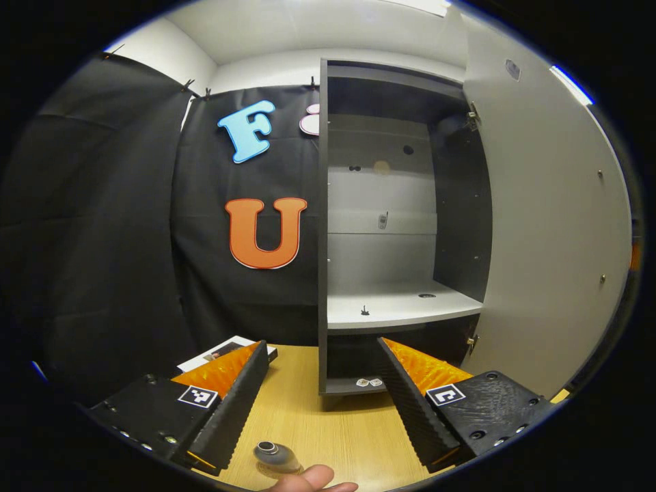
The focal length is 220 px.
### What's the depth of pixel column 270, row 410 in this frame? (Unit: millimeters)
395 millimeters

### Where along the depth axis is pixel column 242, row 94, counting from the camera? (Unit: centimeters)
74.7 centimeters

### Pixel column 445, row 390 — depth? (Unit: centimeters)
6.8 centimeters

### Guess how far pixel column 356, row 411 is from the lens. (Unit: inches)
16.0 inches

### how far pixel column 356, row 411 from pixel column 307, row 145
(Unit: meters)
1.037 meters

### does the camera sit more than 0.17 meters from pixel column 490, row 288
yep

